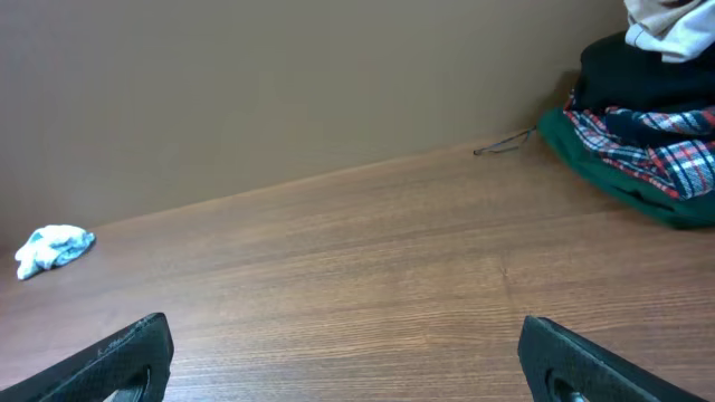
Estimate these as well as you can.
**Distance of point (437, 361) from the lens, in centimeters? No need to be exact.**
Approximately 28 centimeters.

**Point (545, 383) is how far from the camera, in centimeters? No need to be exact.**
Approximately 8 centimeters.

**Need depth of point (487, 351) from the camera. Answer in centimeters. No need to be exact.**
Approximately 27 centimeters.

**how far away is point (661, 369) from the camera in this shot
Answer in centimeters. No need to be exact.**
Approximately 23 centimeters.

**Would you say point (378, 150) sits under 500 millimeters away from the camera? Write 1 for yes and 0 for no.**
0

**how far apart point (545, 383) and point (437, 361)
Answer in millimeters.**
Approximately 212 millimeters.

